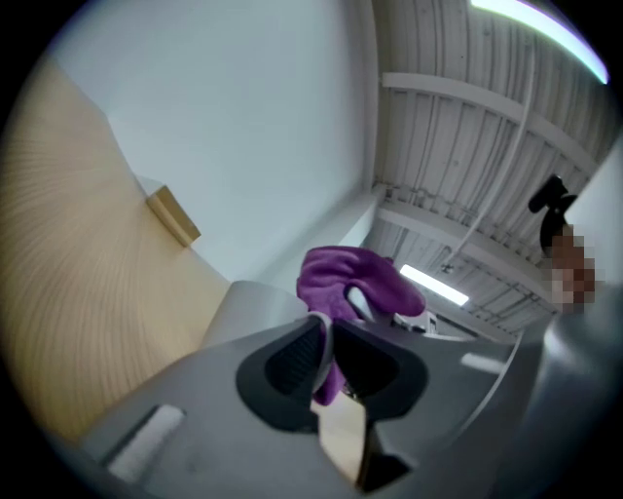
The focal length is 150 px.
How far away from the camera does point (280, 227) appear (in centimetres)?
102.4

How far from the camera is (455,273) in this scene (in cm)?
200.5

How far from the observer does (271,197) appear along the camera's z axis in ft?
2.777

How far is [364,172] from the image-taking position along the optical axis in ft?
5.358

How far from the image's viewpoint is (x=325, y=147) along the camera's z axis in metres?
0.994

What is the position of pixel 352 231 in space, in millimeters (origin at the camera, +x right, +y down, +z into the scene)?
(341, -165, 1474)

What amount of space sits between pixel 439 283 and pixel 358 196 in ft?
5.490

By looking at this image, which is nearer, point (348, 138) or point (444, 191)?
point (348, 138)

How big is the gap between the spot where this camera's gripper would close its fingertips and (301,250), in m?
1.233

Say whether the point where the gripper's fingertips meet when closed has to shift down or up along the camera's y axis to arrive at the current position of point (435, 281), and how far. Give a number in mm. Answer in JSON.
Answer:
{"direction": "down", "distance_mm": 428}

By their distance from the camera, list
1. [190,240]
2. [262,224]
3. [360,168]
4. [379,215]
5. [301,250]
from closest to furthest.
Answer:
[190,240] < [262,224] < [301,250] < [360,168] < [379,215]

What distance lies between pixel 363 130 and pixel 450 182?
1.195 m

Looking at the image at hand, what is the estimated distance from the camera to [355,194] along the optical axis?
68.02 inches

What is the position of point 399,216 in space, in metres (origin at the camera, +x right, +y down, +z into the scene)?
(1.071, -0.412, 1.801)

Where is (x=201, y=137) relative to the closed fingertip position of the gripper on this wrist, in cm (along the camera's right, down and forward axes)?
(-48.5, -49.9, 30.4)

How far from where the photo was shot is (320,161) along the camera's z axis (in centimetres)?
103.0

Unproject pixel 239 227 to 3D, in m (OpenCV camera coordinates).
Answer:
(-0.449, -0.113, 0.763)

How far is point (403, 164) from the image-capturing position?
5.149ft

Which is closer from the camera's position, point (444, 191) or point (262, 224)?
point (262, 224)

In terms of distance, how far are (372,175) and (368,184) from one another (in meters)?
0.133

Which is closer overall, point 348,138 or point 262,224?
point 262,224

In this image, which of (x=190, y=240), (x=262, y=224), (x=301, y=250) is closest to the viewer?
(x=190, y=240)

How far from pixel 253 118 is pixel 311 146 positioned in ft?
1.470

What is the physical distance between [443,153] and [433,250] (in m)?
1.523

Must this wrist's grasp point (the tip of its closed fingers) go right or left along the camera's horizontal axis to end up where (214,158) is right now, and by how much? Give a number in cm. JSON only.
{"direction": "left", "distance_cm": 46.6}

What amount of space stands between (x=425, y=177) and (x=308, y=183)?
1537 millimetres

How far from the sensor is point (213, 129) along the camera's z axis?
0.431 metres
